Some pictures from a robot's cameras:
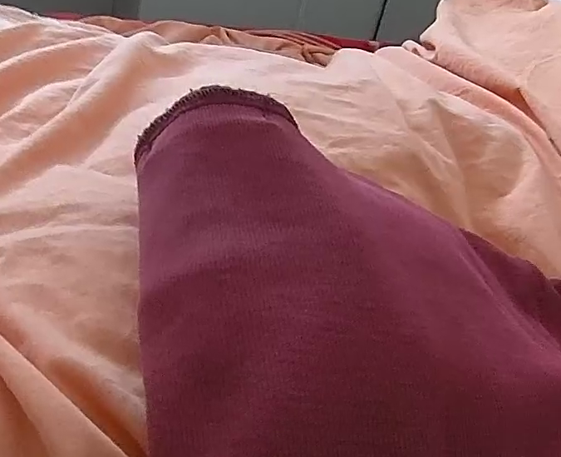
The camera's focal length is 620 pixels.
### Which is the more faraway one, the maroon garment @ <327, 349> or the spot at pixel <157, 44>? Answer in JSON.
{"answer": "spot at pixel <157, 44>"}

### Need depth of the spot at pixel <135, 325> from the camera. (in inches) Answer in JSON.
{"answer_in": 7.9}

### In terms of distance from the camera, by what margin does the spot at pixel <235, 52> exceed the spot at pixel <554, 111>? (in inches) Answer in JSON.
{"answer_in": 3.9}

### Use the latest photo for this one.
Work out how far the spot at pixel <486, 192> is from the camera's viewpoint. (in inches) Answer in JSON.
{"answer_in": 16.0}

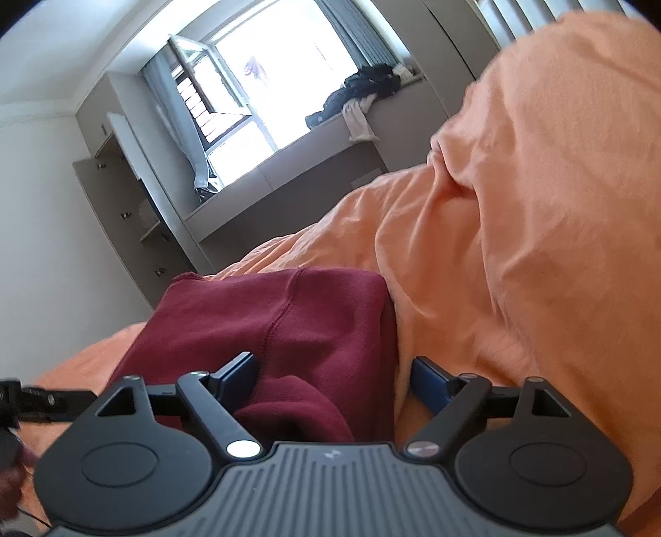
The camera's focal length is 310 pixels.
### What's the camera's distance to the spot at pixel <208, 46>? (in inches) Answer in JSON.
{"answer_in": 77.1}

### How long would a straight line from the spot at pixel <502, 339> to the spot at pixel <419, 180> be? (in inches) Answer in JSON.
{"answer_in": 8.8}

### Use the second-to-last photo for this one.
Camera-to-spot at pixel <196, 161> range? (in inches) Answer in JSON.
{"answer_in": 8.2}

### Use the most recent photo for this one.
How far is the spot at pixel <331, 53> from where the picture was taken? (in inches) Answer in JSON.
{"answer_in": 77.1}

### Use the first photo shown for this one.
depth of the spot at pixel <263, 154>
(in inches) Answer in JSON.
{"answer_in": 8.1}

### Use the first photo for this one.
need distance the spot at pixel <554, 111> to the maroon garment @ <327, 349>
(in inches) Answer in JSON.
{"answer_in": 19.5}

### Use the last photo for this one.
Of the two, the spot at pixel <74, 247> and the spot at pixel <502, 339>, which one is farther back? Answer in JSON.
{"answer": "spot at pixel <74, 247>"}

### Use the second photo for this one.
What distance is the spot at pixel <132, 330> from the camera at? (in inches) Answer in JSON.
{"answer_in": 40.0}

